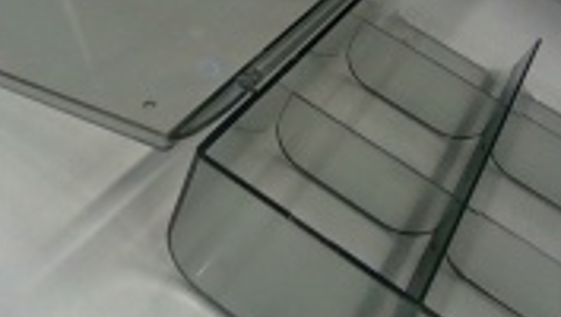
Let me know the depth of the point at (x=207, y=280). (in centimeters)
Answer:
17.9
Let me know the depth of the point at (x=321, y=201). (in centimeters)
Answer:
22.1
Let me know the depth of the point at (x=198, y=220). (in centimeters)
Answer:
16.7
Let me know the depth of the point at (x=394, y=232). (in centimeters)
Answer:
22.3
